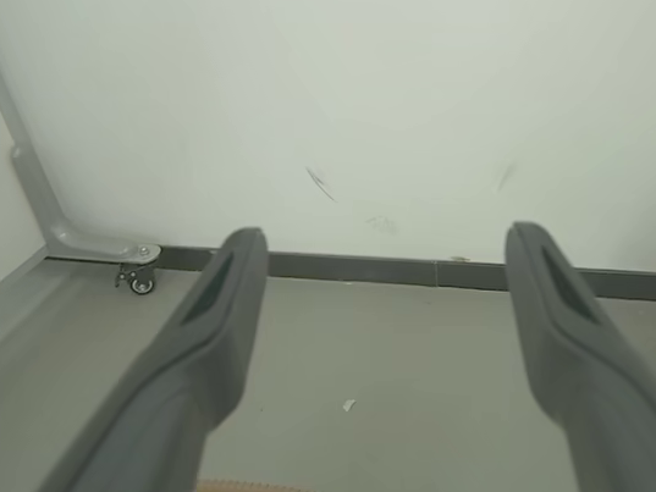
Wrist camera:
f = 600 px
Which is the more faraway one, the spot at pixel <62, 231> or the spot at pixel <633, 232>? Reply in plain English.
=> Farther: the spot at pixel <62, 231>
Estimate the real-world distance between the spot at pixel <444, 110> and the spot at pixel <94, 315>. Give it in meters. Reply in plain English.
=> It's about 0.574m.
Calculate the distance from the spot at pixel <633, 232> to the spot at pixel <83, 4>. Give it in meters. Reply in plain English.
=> About 0.707m, straight-line.
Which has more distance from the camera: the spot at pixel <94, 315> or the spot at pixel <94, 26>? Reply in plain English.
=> The spot at pixel <94, 315> is deeper.
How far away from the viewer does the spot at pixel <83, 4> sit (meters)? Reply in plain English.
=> The spot at pixel <83, 4> sits about 0.727m away.
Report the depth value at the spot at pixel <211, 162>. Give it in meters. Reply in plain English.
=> About 0.785m.
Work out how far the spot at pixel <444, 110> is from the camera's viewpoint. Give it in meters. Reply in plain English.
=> About 0.703m.
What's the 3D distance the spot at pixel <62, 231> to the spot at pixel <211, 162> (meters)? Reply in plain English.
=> I get 0.261m.
